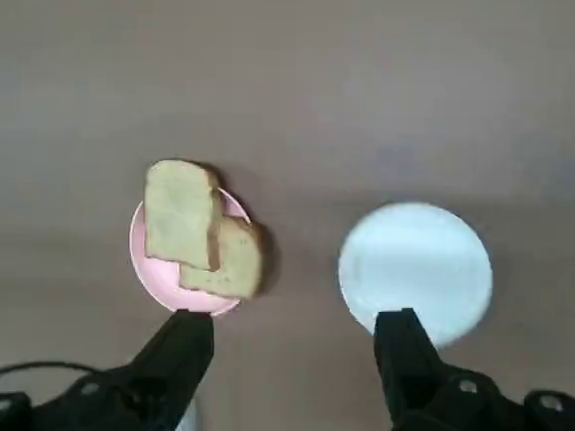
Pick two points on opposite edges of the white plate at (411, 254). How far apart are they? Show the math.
Real span ≈ 18.7 cm
Edge pixels: (341, 255), (491, 288)
Span in the image = √((491 - 341)² + (288 - 255)²) = 154 px
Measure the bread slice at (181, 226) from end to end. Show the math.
Real span ≈ 13.8 cm
Edge pixels: (179, 262), (186, 161)
Span in the image = √((186 - 179)² + (262 - 161)²) = 101 px
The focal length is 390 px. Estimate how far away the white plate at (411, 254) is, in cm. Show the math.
Distance = focal length × real span / span in the image = 390 × 18.7 / 154 = 47.4 cm
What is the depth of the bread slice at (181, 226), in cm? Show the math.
Distance = focal length × real span / span in the image = 390 × 13.8 / 101 = 53.3 cm
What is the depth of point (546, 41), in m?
0.434
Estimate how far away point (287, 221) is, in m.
0.528
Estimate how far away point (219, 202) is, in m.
0.508
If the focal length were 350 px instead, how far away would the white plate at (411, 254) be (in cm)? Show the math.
Distance = focal length × real span / span in the image = 350 × 18.7 / 154 = 42.5 cm
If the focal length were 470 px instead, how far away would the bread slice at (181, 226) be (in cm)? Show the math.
Distance = focal length × real span / span in the image = 470 × 13.8 / 101 = 64.2 cm
